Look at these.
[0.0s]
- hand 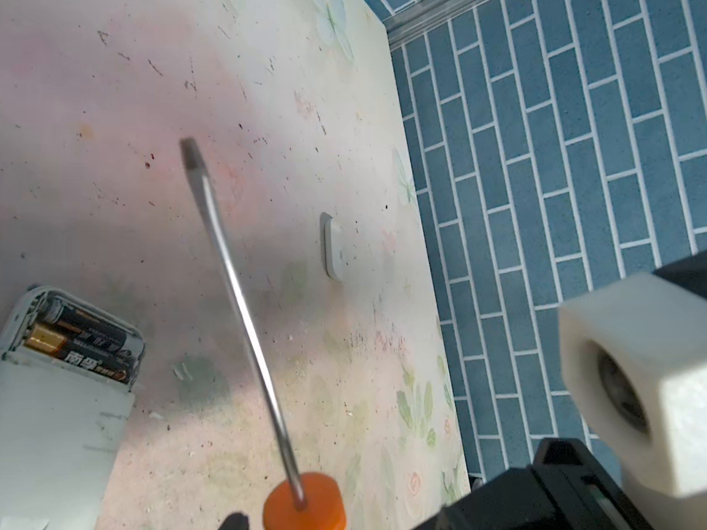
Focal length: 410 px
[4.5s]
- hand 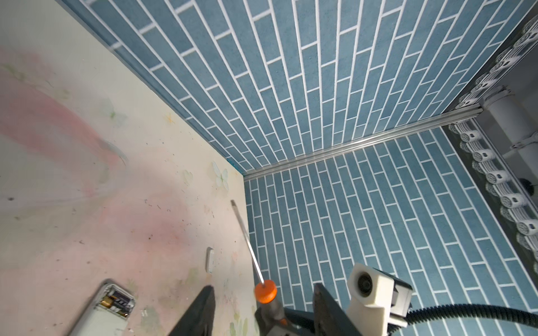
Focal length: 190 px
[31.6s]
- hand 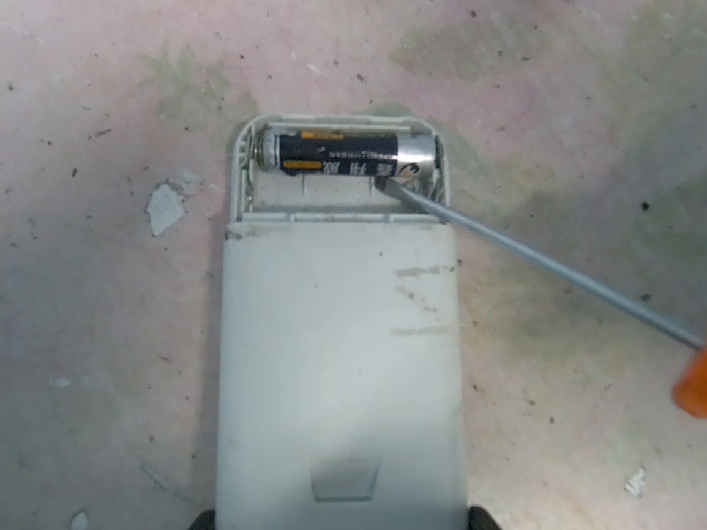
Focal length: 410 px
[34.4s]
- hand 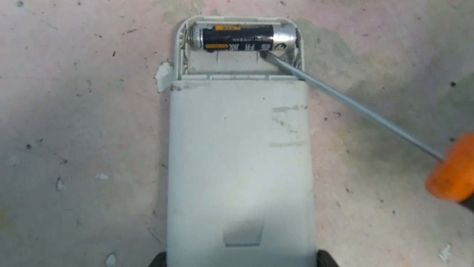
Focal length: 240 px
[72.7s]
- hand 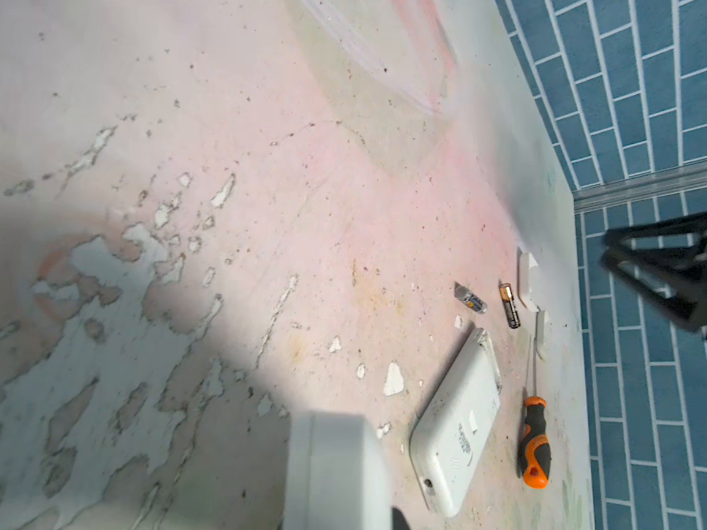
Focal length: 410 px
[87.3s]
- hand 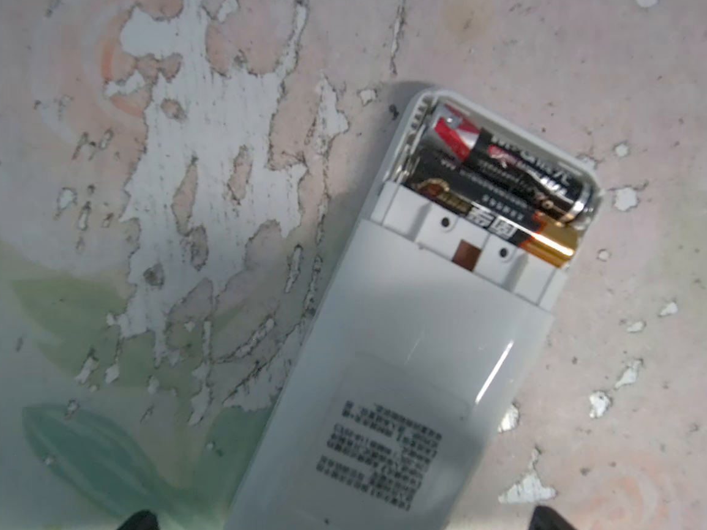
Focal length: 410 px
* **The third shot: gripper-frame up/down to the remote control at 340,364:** 0.036 m up
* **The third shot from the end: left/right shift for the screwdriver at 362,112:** 0.052 m to the right
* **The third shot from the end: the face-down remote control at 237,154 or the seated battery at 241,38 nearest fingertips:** The face-down remote control
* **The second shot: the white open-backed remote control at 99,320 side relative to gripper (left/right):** Left
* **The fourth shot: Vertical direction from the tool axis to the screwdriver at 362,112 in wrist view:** Up
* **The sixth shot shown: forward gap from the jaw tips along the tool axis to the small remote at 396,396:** 0.015 m
